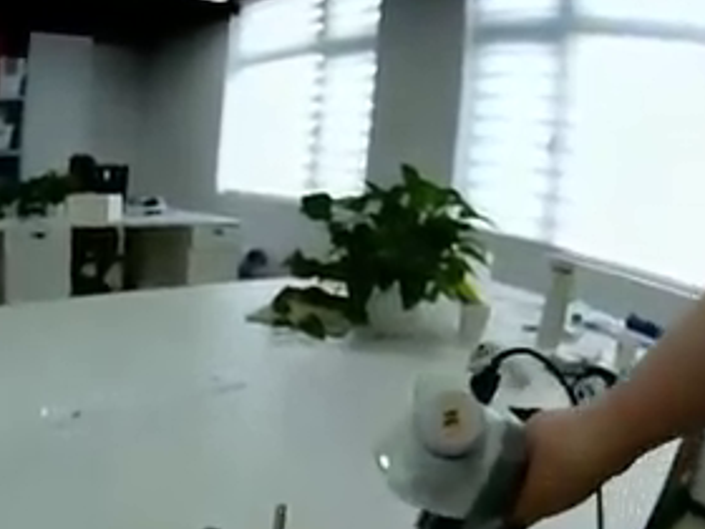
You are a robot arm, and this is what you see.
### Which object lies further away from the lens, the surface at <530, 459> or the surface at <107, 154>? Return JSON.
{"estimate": "surface at <107, 154>"}

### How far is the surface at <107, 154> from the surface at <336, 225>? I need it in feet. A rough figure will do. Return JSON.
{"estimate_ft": 17}

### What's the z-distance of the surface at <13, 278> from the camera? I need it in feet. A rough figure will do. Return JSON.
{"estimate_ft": 9}

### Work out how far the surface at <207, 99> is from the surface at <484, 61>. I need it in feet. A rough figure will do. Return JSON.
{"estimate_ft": 10}

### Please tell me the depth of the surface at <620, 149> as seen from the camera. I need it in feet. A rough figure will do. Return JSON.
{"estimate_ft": 8}

